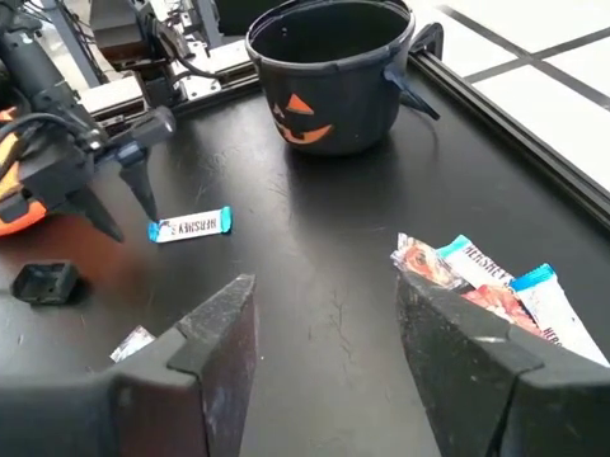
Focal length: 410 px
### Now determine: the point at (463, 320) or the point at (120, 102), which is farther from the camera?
point at (120, 102)

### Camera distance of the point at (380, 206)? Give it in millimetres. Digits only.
442

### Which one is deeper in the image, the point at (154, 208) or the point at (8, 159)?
point at (154, 208)

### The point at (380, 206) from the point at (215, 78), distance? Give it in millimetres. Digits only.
357

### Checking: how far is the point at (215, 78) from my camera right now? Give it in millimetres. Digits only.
632

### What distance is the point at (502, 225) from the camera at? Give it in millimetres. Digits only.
406

